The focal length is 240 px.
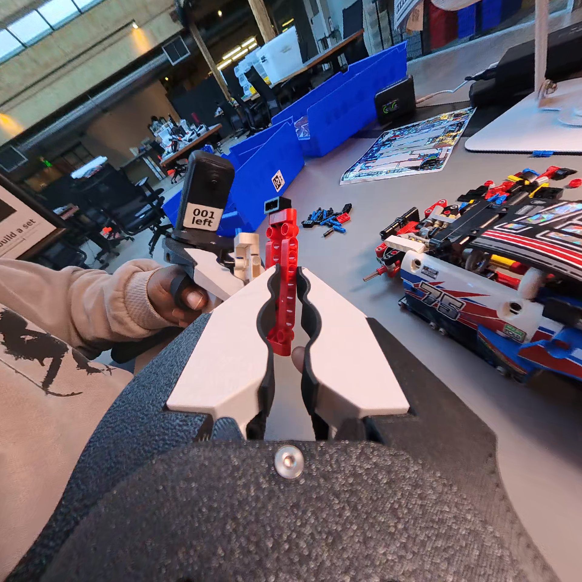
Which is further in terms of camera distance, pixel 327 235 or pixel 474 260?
pixel 327 235

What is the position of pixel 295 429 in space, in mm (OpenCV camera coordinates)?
(3, 105, 185)

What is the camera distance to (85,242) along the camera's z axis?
4.251m

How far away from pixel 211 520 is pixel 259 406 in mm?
31

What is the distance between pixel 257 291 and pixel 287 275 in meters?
0.034

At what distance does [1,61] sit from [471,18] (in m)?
7.679

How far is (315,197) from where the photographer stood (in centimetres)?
45.1

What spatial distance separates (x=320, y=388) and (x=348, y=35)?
4483 mm

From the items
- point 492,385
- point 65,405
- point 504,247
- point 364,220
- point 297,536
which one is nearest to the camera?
point 297,536

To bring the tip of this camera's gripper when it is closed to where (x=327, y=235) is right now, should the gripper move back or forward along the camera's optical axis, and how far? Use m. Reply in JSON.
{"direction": "forward", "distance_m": 0.192}

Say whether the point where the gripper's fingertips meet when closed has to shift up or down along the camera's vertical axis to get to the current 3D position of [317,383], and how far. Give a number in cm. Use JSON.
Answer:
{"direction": "down", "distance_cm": 4.1}

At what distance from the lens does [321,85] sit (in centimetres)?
68.6

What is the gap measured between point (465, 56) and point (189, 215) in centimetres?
427.6

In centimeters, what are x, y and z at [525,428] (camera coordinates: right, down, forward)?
(12.6, 7.4, 13.1)

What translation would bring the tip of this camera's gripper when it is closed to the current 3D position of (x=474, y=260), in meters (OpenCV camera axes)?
(0.116, -0.005, 0.002)

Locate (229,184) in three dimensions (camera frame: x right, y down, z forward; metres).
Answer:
(-0.065, -0.114, 0.262)

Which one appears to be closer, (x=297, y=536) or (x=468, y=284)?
(x=297, y=536)

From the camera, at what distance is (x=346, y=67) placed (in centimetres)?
304.5

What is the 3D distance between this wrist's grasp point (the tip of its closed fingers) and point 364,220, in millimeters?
218

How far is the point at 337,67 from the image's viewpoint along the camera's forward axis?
2.875 metres

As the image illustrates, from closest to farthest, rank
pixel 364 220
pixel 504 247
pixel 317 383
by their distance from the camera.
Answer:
pixel 317 383 → pixel 504 247 → pixel 364 220

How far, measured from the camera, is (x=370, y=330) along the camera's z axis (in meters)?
0.088

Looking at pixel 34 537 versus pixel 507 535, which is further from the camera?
pixel 34 537

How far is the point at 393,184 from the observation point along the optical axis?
0.359 meters

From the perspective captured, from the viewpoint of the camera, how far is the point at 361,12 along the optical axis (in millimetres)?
2845

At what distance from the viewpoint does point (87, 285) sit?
0.348 meters

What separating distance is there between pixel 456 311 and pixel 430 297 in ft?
0.069
